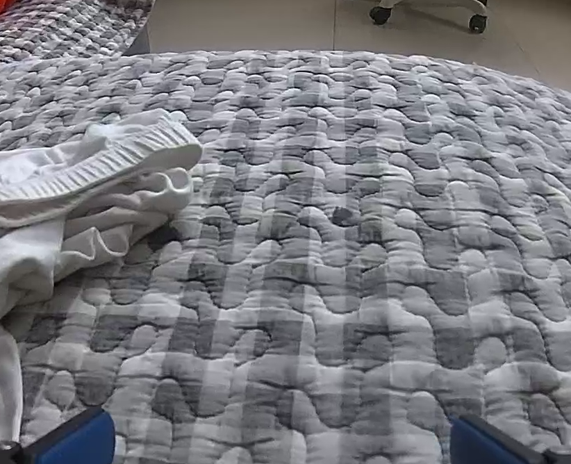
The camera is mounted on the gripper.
Q: Which object, the spot at (569, 57) or the spot at (86, 351), has more distance to the camera?
A: the spot at (569, 57)
Q: how far is the spot at (86, 351) from the spot at (569, 57) in real life
A: ~69.9 inches
Q: What is the distance between the camera and the spot at (367, 381)?
A: ~7.2 inches
Q: What is the distance between the camera and the spot at (153, 272)?
A: ~9.2 inches
Q: What is the distance between the camera and the spot at (265, 456)?
A: ~6.5 inches
Q: How far does the spot at (265, 456) sit from the spot at (153, 272)?
A: ~4.1 inches
Q: I want to know how far the spot at (15, 65) is from the camera.
A: ~16.8 inches
Q: So how far away from us is the spot at (342, 44) in this picture?
A: ~57.4 inches
